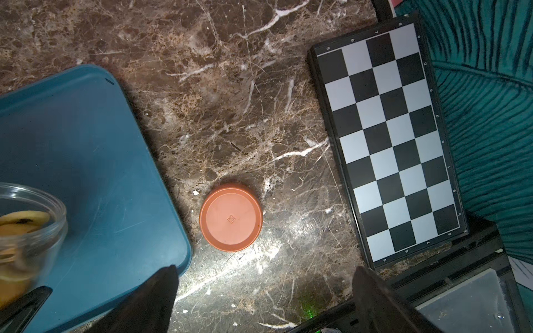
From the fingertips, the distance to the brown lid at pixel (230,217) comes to 149mm.
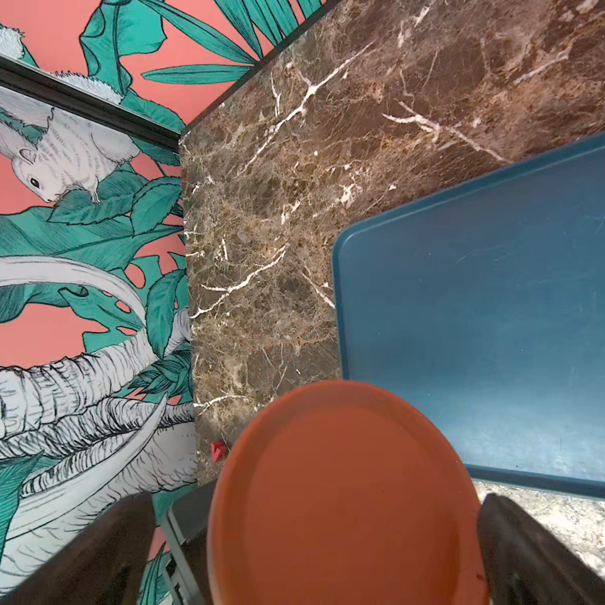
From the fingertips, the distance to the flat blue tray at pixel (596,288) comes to 300mm.
